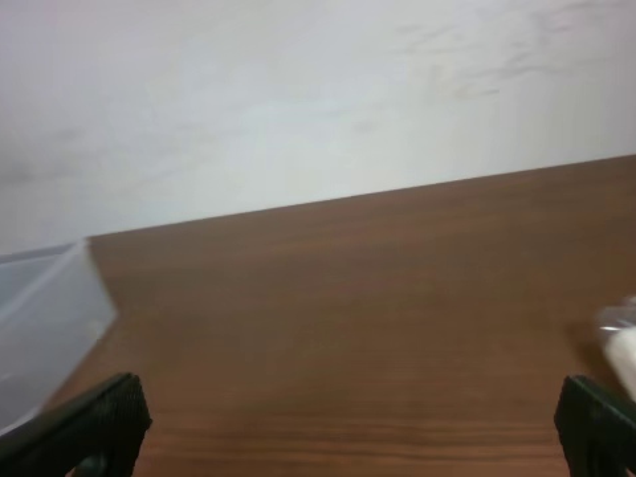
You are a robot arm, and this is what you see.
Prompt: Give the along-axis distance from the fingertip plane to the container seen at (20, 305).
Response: approx. 226 millimeters

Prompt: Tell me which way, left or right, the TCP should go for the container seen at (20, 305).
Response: left

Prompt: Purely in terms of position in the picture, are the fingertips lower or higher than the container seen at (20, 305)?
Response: lower

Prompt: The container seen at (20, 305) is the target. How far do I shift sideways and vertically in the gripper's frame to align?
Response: 275 millimeters to the left / 129 millimeters down

